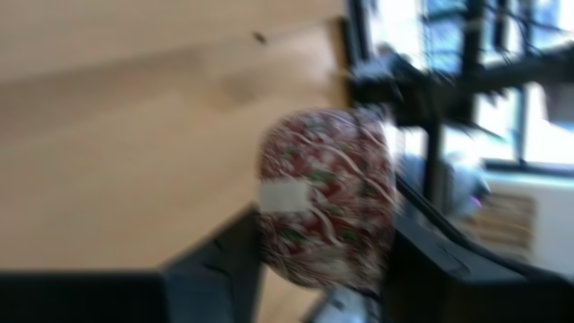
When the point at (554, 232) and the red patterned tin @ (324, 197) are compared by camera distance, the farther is the point at (554, 232).
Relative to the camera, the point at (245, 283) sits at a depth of 7 centimeters.
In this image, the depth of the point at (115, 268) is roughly 31 centimeters.
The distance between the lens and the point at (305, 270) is 8 centimeters.
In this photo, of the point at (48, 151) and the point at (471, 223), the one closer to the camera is the point at (48, 151).
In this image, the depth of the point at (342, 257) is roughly 8 centimeters.
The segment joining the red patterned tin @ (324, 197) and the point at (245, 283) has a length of 3 centimeters.
